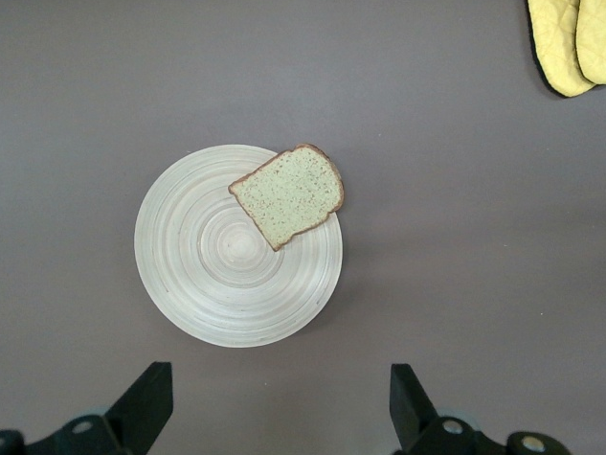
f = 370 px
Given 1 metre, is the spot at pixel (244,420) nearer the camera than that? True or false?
true

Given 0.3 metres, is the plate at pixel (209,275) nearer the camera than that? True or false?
false

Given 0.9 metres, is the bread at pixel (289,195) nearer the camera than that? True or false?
true

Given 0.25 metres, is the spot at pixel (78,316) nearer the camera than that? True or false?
false

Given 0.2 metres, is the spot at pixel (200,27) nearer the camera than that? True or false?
false

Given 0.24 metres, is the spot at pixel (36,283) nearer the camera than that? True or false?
false

